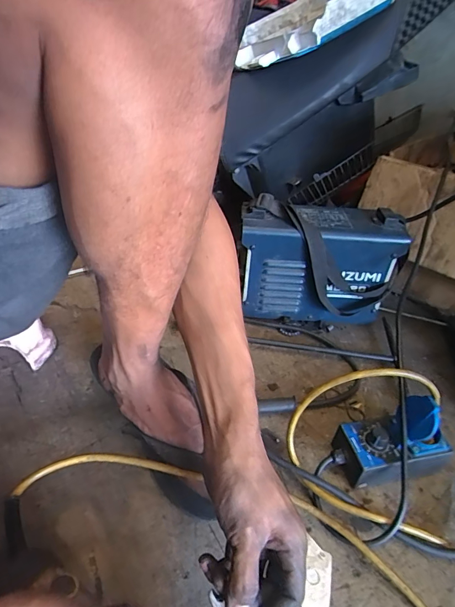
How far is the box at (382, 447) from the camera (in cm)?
41.2
